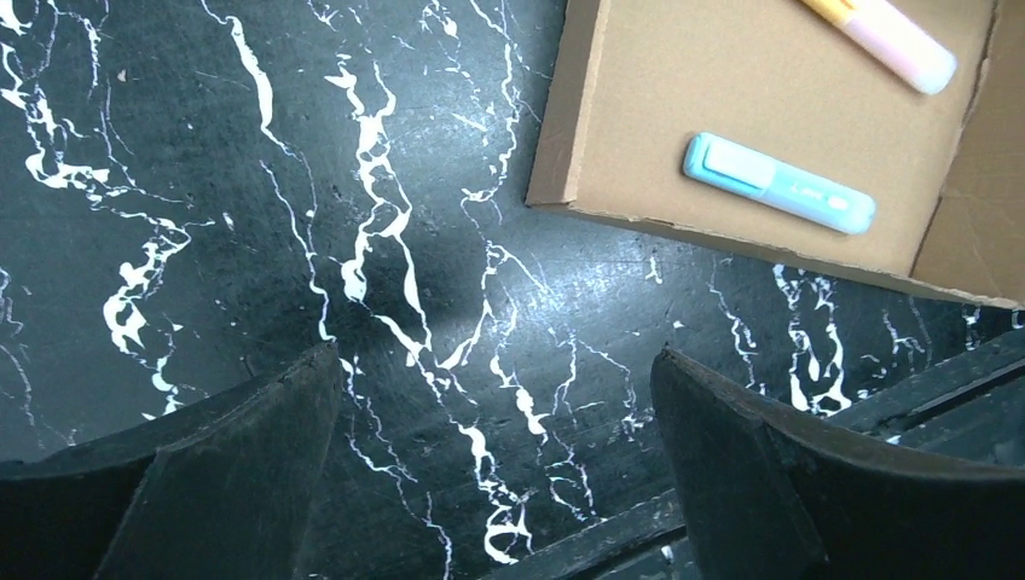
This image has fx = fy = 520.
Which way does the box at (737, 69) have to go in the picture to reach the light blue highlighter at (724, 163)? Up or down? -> down
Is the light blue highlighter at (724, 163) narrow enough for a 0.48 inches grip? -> no
